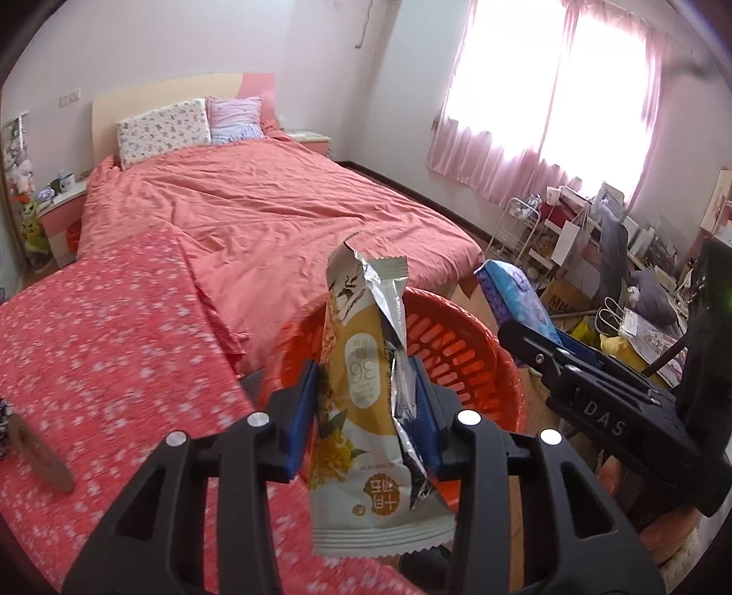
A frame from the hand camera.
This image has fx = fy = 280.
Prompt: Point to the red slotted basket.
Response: <462, 362>

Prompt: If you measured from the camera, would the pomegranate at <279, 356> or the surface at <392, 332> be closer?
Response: There isn't a pomegranate in this view.

